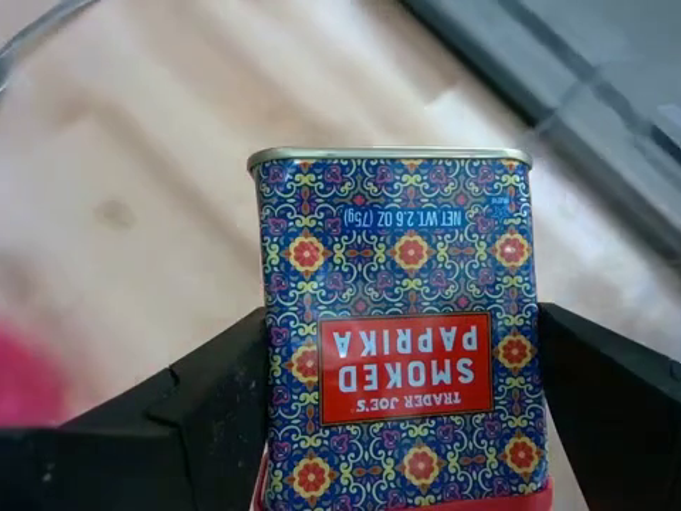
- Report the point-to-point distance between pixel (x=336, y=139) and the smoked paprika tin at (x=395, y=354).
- As the crow flies, pixel (x=336, y=139) to the smoked paprika tin at (x=395, y=354) is 10.9 inches.
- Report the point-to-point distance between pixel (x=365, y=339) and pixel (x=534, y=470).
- As the crow flies, pixel (x=365, y=339) to pixel (x=534, y=470) is 1.7 inches.
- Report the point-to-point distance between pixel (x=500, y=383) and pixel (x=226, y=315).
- As the crow flies, pixel (x=500, y=383) to pixel (x=226, y=315) is 9.2 inches.
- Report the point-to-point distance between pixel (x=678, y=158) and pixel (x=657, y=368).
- As the crow flies, pixel (x=678, y=158) to pixel (x=657, y=368) is 11.6 inches.
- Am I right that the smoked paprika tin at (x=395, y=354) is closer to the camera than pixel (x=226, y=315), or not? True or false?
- True
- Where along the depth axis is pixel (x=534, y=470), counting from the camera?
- Looking through the camera, pixel (x=534, y=470) is about 3.6 inches away.
